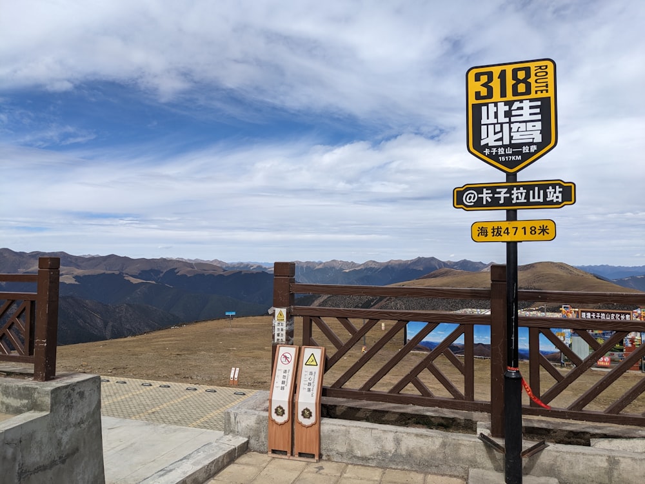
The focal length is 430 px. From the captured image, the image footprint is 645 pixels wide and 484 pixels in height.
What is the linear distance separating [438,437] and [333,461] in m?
1.21

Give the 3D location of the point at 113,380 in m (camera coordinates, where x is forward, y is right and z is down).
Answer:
(13.50, -6.55, 4.33)

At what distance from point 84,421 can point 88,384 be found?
47 centimetres

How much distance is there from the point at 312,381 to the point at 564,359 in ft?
60.0

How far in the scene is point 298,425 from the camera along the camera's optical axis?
489 cm

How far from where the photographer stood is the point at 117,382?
1322cm

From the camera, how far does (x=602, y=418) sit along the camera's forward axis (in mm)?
4441

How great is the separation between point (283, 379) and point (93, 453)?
10.3 feet

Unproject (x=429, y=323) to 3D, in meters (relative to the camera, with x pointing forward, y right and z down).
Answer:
(4.97, 1.23, 0.94)

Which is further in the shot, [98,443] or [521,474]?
[98,443]

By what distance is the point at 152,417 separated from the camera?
9.80 m

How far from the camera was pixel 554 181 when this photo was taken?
3.98m

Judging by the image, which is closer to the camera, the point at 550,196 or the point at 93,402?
the point at 550,196

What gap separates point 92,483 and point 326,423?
3529 millimetres

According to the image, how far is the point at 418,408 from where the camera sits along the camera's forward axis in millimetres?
5086

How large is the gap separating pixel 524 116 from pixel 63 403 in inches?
247

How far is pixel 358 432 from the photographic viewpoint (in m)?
4.76

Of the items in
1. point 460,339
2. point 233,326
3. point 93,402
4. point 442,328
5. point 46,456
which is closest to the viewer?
point 46,456

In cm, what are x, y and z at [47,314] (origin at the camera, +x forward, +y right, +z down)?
(562, -358, 94)

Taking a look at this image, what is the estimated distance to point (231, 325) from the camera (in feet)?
97.8

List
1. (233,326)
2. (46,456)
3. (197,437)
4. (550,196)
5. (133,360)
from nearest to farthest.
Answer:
(550,196) < (46,456) < (197,437) < (133,360) < (233,326)

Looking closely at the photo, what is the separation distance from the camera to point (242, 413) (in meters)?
5.18

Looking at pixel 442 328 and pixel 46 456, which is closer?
pixel 46 456
